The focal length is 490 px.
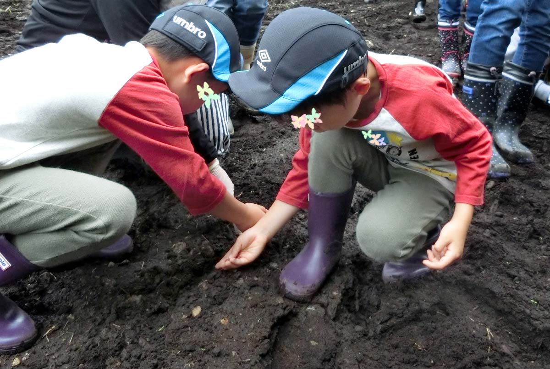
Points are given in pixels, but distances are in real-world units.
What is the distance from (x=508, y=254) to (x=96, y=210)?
1.37 meters

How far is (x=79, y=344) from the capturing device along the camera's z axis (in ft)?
4.59

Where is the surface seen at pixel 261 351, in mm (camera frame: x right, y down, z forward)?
(-38, 470, 1370)

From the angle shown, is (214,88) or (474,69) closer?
(214,88)

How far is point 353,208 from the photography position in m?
2.00

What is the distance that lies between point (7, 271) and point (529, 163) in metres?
2.10

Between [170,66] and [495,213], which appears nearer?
[170,66]

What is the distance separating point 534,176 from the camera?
2.12 metres

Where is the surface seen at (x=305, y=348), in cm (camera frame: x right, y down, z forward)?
(9, 47, 141)

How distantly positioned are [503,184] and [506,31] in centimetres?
66

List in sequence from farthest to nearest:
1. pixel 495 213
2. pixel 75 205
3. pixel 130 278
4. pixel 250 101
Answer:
1. pixel 495 213
2. pixel 130 278
3. pixel 75 205
4. pixel 250 101

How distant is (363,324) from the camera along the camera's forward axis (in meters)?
1.49

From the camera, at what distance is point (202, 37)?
4.58 ft

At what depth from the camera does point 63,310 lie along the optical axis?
1.51 m

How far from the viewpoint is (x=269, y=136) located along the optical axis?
2.45 meters

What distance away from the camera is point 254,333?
1424 mm

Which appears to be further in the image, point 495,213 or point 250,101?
point 495,213

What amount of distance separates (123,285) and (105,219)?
1.03 feet

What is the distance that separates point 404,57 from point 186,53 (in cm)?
64

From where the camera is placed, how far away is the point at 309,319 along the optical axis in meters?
1.48

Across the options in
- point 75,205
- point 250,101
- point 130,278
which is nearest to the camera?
point 250,101

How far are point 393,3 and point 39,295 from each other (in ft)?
12.7

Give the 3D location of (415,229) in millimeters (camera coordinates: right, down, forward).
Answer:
(422, 134, 1460)
